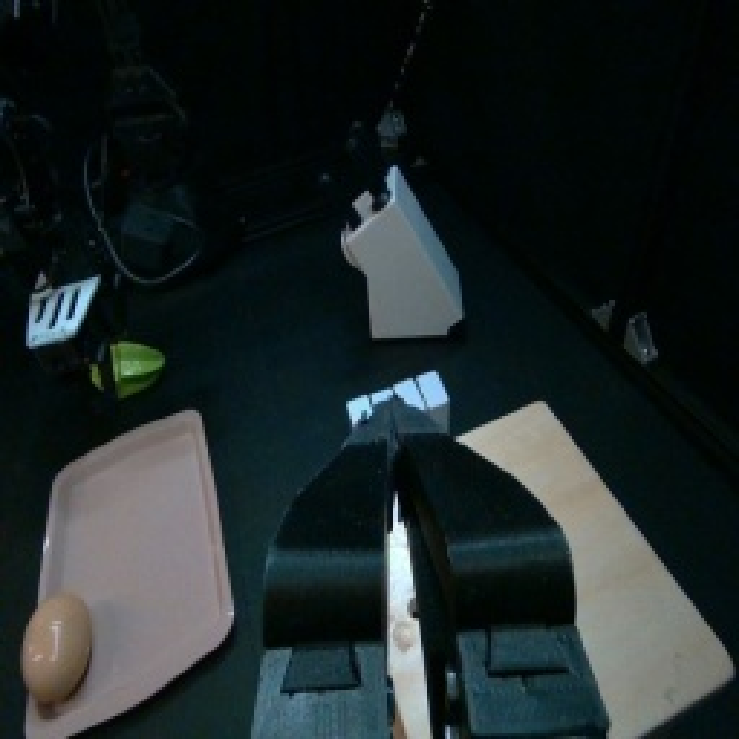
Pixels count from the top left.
what's the real distance the surface at x=154, y=590 to the surface at x=160, y=596
Reply in plain English.
=> Best guess: 0.8 centimetres.
Locate a pink board and estimate the distance from the camera (centimetres).
=> x=131, y=549, 39.8 centimetres
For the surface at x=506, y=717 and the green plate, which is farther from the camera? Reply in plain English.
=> I can't find the green plate in this picture.
